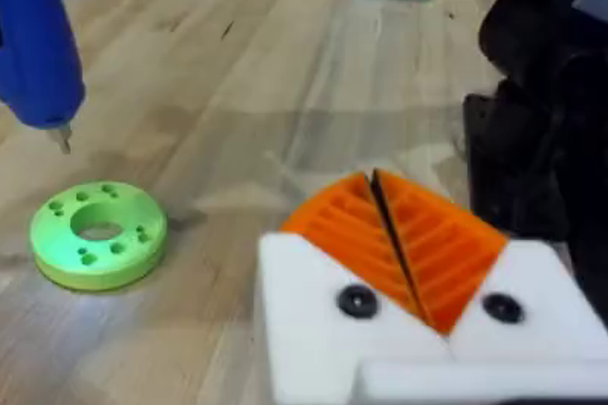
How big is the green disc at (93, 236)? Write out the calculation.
Real size ≈ 8.4 cm
Edge pixels: (31, 236), (164, 236)
Apparent size = 164 - 31 = 133 px
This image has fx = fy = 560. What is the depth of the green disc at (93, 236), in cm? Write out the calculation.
Depth = focal length × real size / apparent size = 560 × 8.4 / 133 = 35.4 cm
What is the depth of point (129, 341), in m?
0.32
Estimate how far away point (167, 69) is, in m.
0.58
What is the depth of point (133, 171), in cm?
44.5
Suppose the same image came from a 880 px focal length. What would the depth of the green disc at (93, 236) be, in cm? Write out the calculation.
Depth = focal length × real size / apparent size = 880 × 8.4 / 133 = 55.6 cm
